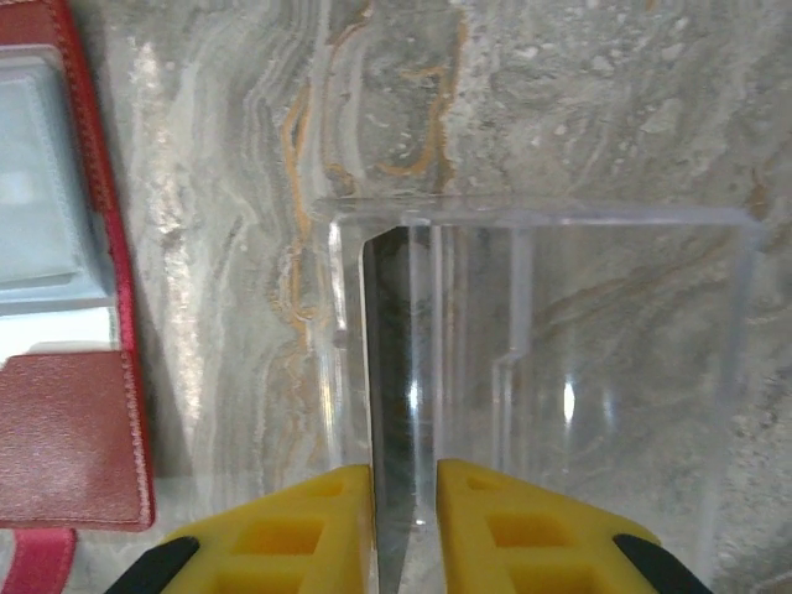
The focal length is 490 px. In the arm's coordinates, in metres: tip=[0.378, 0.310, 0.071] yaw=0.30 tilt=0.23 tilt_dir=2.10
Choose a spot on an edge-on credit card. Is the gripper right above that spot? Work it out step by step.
Edge-on credit card: pixel (390, 371)
Going straight down, the gripper lands at: (410, 382)
Error right in the picture: about -0.006 m
Error up in the picture: about 0.004 m
Picture right, in the arm's axes = (cos(yaw), sin(yaw)) = (cos(0.30), sin(0.30)) = (0.955, 0.296)
Picture up, in the arm's axes = (-sin(yaw), cos(yaw)) = (-0.296, 0.955)
Move = error right * picture right + error up * picture up = -0.006 * (0.955, 0.296) + 0.004 * (-0.296, 0.955) = (-0.007, 0.002) m
Goal = tip + move = (0.378, 0.310) + (-0.007, 0.002) = (0.371, 0.312) m
Length of the move = sqrt((-0.007)^2 + 0.002^2) = 0.007 m
Lined up (within 0.02 m)? 0.007 < 0.02, so yes
